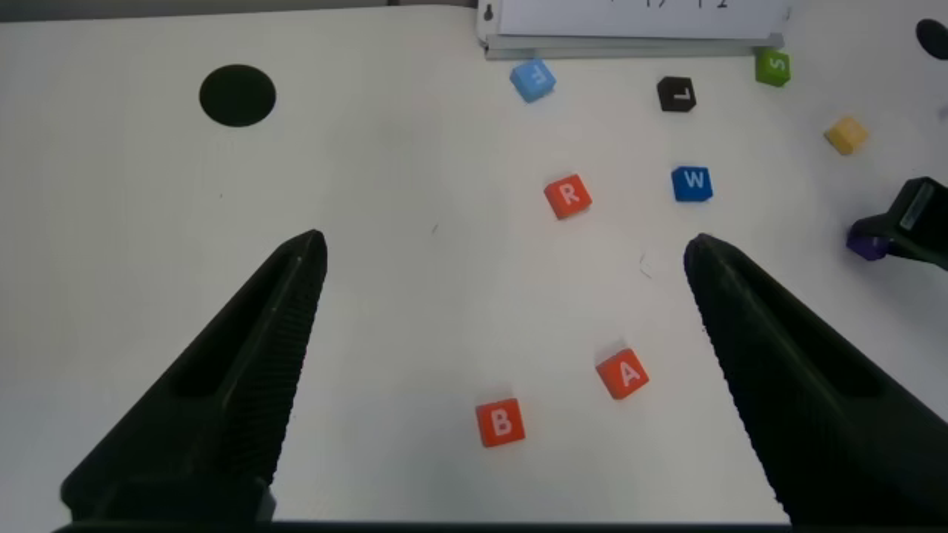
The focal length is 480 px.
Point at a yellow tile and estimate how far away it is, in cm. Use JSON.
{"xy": [845, 133], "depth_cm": 49.1}
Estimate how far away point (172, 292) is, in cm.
34.1
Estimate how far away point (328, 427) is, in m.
0.34
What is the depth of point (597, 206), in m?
0.43
